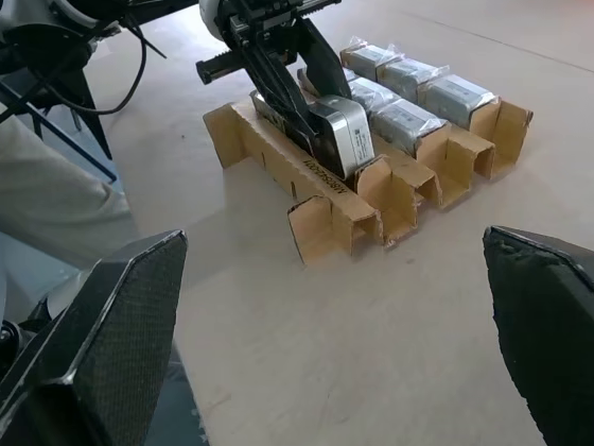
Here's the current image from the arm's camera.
From where this photo was taken, how far away is the point at (x=537, y=331) in centimeters?
=> 7.8 cm
Please report the distance between the lens and the point at (x=437, y=365). (Unit: centimeters)
=> 19.5 cm
how far past the point at (x=398, y=364) is the point at (x=136, y=95), depth-wise
(Unit: centimeters)
=> 28.7 cm
